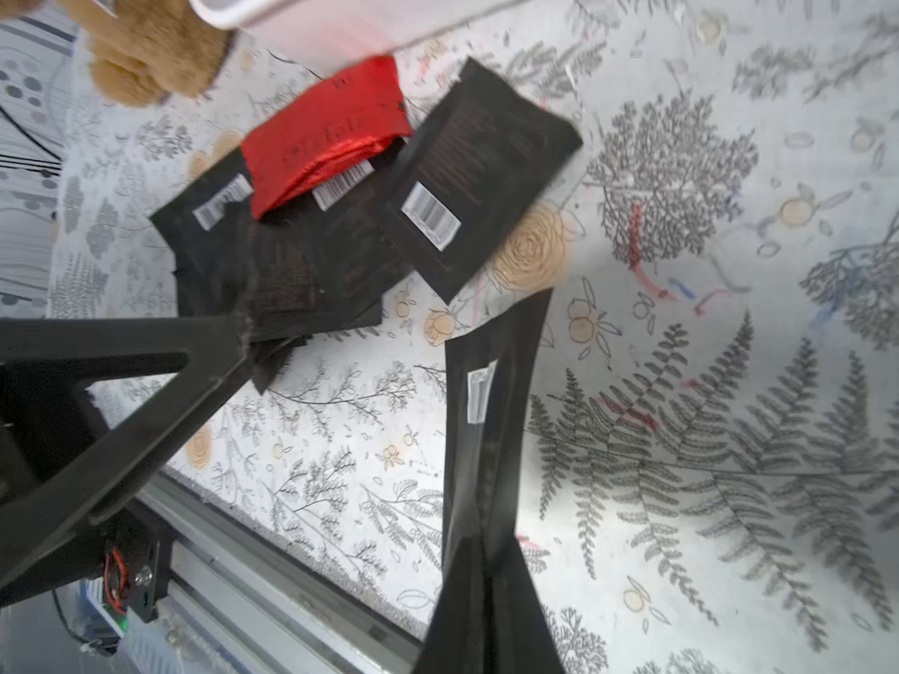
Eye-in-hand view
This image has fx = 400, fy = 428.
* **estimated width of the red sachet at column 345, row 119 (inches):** 1.8
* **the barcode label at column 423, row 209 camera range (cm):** 19.4
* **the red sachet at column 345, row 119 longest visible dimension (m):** 0.100
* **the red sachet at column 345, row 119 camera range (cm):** 20.6
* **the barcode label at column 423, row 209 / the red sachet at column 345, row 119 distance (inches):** 2.6
